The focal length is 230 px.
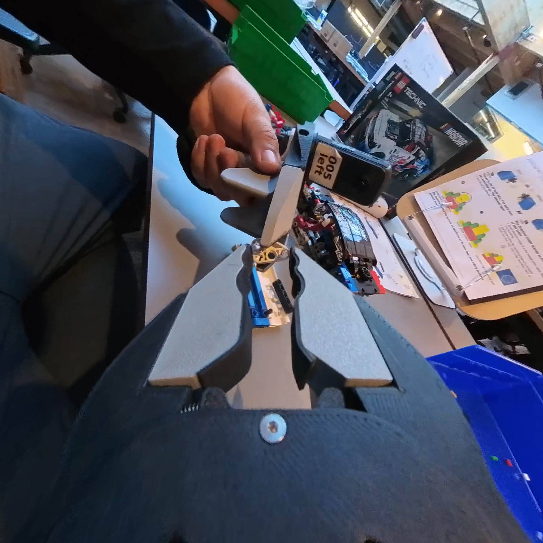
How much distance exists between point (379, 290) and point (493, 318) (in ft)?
1.05

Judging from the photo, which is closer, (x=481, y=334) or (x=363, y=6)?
(x=481, y=334)

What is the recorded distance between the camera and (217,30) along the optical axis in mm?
678

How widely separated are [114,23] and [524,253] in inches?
28.12

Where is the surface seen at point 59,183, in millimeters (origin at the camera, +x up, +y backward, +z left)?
(114, -295, 275)

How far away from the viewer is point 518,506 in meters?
0.32

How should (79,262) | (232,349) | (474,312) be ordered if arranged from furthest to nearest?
(474,312)
(79,262)
(232,349)

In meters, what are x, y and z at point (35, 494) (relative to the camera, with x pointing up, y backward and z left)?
(-0.178, -0.182, 0.189)

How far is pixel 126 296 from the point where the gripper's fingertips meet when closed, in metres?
0.31

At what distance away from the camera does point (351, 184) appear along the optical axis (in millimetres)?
239

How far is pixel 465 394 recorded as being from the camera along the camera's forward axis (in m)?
0.40

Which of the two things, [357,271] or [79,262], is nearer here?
[357,271]

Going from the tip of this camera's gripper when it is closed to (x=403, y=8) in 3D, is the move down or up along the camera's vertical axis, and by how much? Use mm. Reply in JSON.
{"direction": "up", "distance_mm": 5716}

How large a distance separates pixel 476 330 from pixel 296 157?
236.9cm

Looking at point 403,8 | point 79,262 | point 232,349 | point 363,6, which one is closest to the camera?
point 232,349

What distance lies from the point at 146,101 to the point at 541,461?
0.73 meters

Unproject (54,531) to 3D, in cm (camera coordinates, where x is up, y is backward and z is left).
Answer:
(-4.3, -3.7, 3.6)

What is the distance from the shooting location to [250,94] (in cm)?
19.9

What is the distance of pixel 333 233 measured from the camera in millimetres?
305

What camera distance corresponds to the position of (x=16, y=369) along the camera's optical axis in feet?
0.69

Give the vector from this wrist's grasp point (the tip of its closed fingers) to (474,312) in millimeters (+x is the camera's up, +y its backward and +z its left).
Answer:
(-98, -312, -415)

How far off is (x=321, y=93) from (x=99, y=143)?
570 millimetres

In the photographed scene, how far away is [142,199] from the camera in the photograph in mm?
410

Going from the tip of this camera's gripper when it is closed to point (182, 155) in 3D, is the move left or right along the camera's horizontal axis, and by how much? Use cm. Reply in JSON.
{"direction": "left", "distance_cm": 8.4}

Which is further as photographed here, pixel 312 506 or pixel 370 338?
pixel 370 338

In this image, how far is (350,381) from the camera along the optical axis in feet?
0.21

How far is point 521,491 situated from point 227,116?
645mm
